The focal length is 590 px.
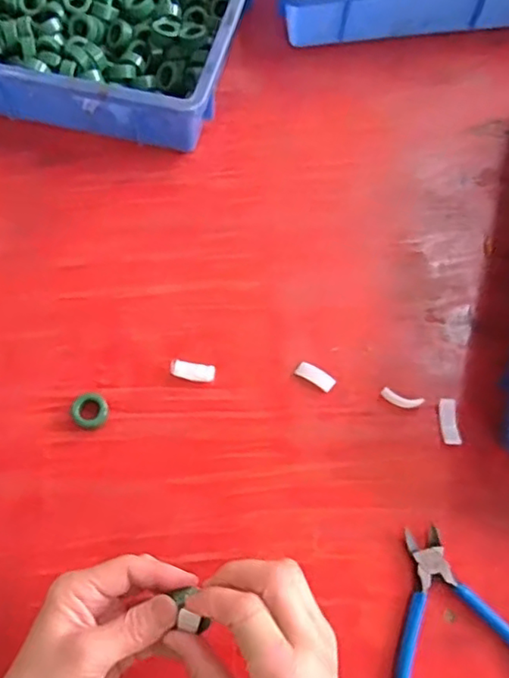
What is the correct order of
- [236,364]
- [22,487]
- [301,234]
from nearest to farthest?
[22,487]
[236,364]
[301,234]

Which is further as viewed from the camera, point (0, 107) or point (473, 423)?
point (0, 107)

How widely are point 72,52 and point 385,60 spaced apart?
356mm

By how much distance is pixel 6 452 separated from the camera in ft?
1.578

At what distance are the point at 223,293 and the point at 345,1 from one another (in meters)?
0.342

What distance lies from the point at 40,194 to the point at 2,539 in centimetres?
35.0

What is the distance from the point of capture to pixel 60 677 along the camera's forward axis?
0.306 metres

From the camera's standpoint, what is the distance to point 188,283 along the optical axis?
0.563 m

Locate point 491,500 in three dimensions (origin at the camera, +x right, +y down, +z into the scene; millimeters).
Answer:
(191, 132, 491)

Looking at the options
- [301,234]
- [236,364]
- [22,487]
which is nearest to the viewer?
[22,487]

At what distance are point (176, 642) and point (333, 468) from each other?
0.666ft

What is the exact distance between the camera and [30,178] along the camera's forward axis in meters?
0.612

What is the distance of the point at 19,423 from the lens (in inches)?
19.36

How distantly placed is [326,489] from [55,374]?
25.6cm

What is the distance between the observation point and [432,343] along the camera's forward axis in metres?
0.540

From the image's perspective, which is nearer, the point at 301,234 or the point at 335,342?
the point at 335,342

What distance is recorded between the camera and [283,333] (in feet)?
1.789

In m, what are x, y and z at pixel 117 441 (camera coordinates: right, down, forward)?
(-0.118, 0.088, 0.491)

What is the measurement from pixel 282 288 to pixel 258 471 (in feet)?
0.591

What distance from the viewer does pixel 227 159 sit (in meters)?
0.631

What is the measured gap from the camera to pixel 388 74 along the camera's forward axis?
696mm

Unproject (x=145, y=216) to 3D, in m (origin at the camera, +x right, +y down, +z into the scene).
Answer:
(-0.113, -0.125, 0.594)

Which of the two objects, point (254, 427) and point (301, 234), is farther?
point (301, 234)
